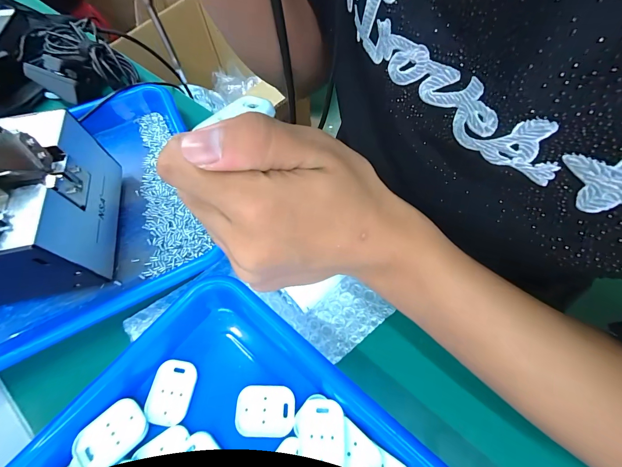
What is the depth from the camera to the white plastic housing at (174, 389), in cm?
20.7
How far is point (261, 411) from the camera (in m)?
0.199
